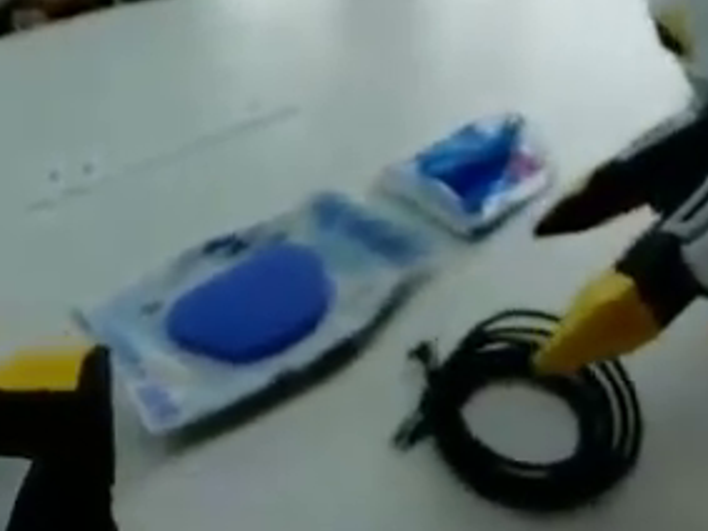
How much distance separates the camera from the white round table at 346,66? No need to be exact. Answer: 65 cm.
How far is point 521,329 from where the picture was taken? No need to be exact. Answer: 29 cm.
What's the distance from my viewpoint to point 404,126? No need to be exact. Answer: 52 cm.
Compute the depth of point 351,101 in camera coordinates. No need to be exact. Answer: 56 cm.
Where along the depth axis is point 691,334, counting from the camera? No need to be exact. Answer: 30 cm.
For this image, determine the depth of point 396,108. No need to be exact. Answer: 55 cm.
